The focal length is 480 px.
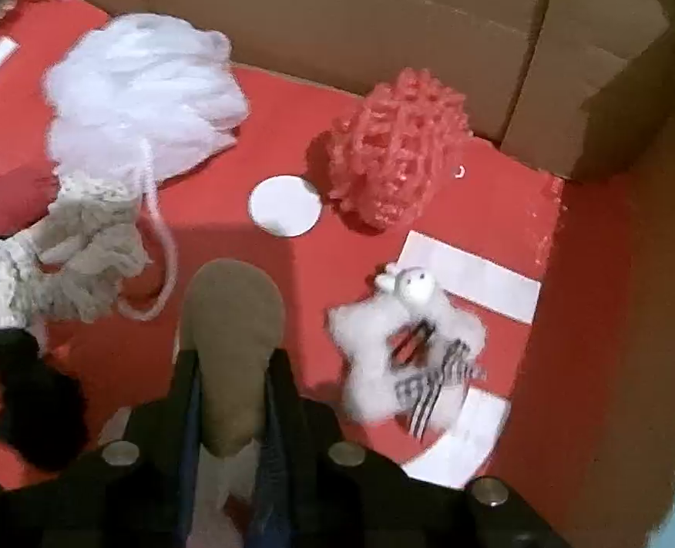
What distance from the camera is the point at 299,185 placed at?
0.213 metres

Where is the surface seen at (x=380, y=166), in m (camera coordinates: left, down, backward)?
(-0.015, -0.036, -0.159)

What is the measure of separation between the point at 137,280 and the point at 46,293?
6.6 centimetres

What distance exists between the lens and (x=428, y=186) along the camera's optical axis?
169mm

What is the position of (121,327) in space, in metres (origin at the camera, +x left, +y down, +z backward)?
(0.088, 0.023, -0.178)

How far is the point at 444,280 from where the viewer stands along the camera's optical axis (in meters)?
0.198

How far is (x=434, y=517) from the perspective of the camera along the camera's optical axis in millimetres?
72

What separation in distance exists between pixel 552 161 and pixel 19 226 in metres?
0.259

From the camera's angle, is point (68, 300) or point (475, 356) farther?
point (475, 356)

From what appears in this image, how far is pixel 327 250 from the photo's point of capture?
202 millimetres

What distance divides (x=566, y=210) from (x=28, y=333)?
230 millimetres

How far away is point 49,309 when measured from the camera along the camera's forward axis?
0.121m

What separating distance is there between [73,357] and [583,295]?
0.709 ft

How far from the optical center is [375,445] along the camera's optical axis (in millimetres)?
167

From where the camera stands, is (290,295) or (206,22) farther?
(206,22)

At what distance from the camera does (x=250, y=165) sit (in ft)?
0.711

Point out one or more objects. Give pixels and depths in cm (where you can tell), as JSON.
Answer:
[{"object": "white mesh puff", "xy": [145, 95]}, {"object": "black tuft", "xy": [44, 405], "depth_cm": 13.9}, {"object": "small white plush toy", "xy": [413, 348], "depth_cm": 17.3}, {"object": "red mesh puff", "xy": [398, 149]}]

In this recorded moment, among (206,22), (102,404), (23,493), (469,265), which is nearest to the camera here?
(23,493)
